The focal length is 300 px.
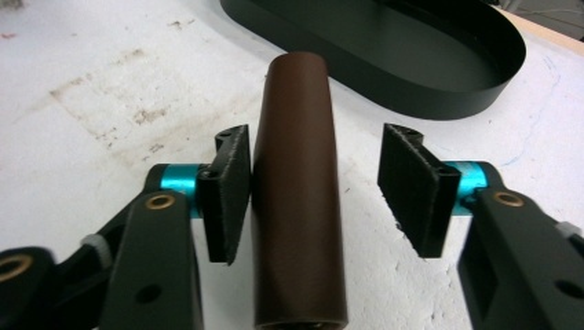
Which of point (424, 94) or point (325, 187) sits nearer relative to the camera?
point (325, 187)

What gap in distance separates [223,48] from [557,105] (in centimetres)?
28.4

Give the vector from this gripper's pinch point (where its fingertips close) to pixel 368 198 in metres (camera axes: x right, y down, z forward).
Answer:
(0.039, 0.015, 0.073)

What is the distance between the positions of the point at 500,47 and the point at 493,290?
27.7 centimetres

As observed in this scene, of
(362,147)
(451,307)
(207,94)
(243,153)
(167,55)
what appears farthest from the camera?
(167,55)

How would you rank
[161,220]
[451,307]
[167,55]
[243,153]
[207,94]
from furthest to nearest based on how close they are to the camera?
[167,55] > [207,94] > [451,307] > [243,153] > [161,220]

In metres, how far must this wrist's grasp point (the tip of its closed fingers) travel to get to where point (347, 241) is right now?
0.07

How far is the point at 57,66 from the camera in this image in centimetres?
23.6

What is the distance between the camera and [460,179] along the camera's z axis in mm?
79

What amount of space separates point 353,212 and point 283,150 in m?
0.08

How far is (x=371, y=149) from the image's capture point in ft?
0.68

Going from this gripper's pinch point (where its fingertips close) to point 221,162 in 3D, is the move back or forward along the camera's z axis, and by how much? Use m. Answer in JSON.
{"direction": "back", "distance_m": 0.026}

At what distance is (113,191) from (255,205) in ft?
0.37

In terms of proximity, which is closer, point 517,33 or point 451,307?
point 451,307

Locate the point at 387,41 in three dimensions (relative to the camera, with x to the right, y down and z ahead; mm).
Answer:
(91, -116, 281)

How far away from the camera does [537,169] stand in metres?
0.20

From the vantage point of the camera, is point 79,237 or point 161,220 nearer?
point 161,220

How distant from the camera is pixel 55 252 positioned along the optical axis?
0.510 feet

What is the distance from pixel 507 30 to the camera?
0.26 m

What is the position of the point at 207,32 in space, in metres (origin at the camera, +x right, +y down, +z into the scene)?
(-0.077, -0.122, 0.274)

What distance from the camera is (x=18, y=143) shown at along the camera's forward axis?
0.633 ft

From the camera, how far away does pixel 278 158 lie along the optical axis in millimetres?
115

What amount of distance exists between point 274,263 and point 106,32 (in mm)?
279

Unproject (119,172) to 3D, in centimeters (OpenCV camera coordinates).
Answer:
(-10.7, 0.5, 18.5)

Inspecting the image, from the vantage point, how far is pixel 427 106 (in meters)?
0.22

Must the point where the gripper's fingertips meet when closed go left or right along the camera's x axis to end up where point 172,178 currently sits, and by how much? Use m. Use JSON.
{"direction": "left", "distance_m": 0.042}

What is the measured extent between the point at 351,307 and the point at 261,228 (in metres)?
0.08
